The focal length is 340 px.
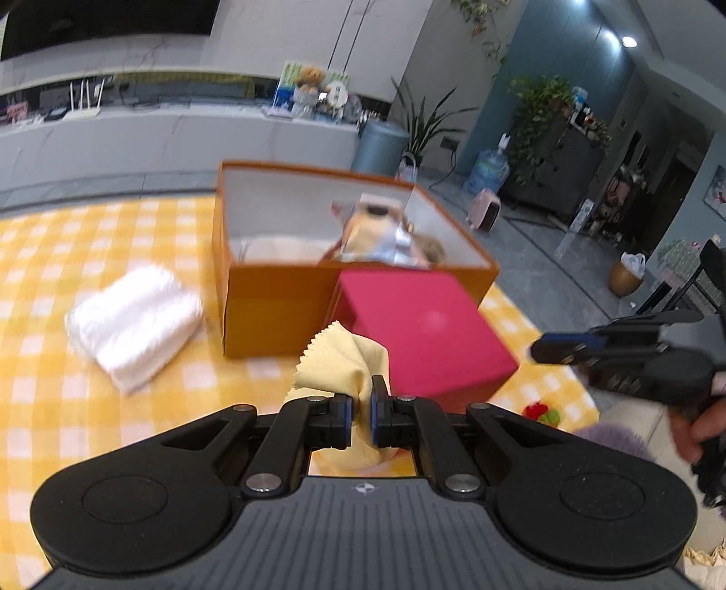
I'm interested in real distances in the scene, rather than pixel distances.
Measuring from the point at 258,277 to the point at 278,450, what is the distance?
18.7cm

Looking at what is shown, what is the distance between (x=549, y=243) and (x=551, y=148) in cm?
81.0

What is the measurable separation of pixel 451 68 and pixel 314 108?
99.5 centimetres

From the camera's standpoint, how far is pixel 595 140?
7.840 feet

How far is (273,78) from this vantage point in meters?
1.47

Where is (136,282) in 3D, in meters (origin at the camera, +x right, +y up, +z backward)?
(-0.224, 0.019, -0.279)

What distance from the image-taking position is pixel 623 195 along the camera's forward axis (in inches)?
142.14

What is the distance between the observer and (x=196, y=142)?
4.320ft

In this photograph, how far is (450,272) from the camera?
1.053ft

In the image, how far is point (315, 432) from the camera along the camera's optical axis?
94mm

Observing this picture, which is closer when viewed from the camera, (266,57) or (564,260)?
(266,57)

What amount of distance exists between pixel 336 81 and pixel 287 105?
11.99 inches

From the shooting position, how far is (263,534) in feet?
0.15

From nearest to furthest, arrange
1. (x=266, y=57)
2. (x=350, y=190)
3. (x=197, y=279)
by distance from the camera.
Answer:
(x=197, y=279), (x=350, y=190), (x=266, y=57)

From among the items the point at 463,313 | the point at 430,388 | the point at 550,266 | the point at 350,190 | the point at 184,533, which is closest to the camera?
the point at 184,533

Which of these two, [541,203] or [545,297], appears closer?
[545,297]

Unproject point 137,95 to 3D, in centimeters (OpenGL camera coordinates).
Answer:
(-113.9, 103.2, -117.3)

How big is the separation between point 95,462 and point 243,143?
66.25 inches

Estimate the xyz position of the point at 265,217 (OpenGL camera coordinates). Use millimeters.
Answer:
(-131, 111, -426)

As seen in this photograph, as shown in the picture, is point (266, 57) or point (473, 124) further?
point (473, 124)

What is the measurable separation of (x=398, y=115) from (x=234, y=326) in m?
2.08

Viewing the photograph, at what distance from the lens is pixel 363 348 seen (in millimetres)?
139

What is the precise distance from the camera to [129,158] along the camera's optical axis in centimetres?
118.5
